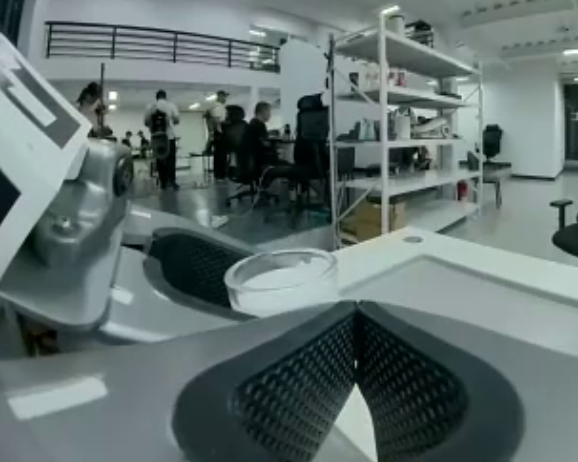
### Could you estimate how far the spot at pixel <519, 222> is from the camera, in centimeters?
Its depth is about 199.9 centimeters.

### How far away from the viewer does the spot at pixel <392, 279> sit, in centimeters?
Looks like 39.5 centimeters.

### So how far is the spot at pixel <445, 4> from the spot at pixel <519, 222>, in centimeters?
~226.6 centimeters

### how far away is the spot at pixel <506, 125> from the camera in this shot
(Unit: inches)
Close to 137.9 inches.

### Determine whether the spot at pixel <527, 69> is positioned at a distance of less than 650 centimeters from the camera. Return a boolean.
True

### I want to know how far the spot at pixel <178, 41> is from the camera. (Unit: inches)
184.6 inches or so.

